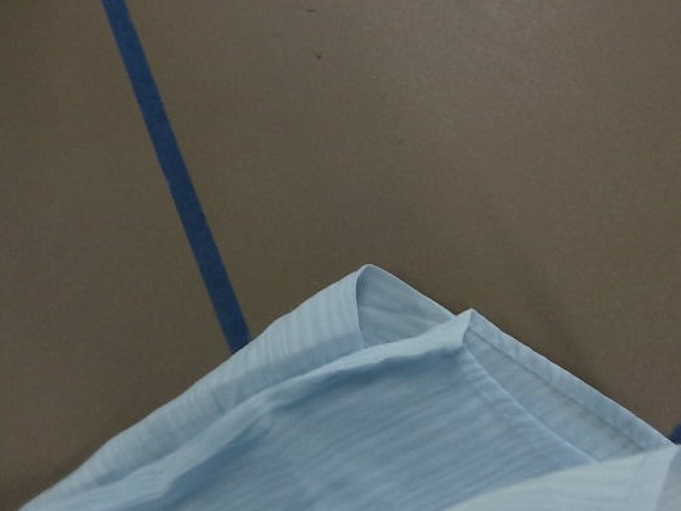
Tell me the distance from the camera to the point at (668, 371).
=> 207 mm
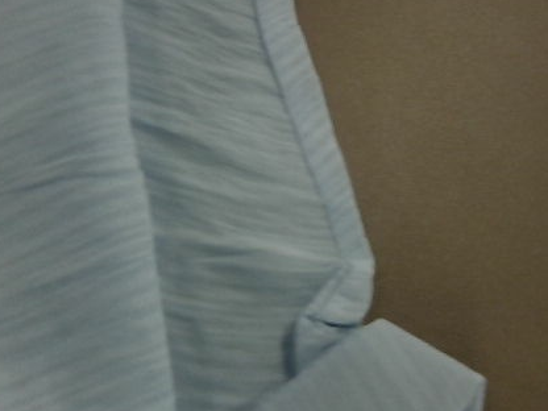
Tell me the distance from the camera to the point at (275, 75).
=> 215 mm
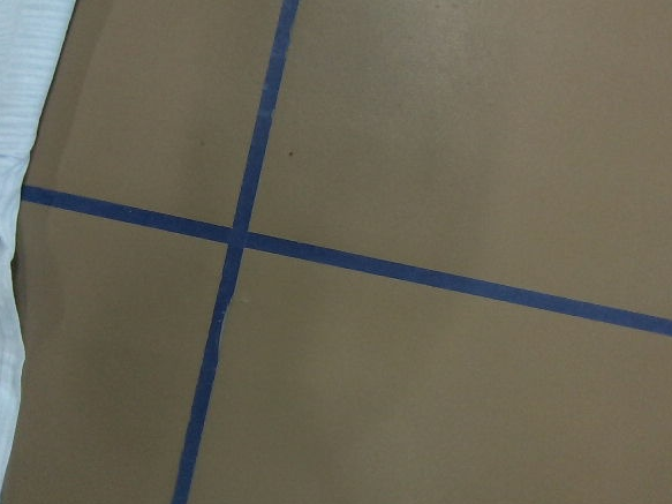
Tell me the distance from the camera to the point at (536, 442).
=> 328 mm
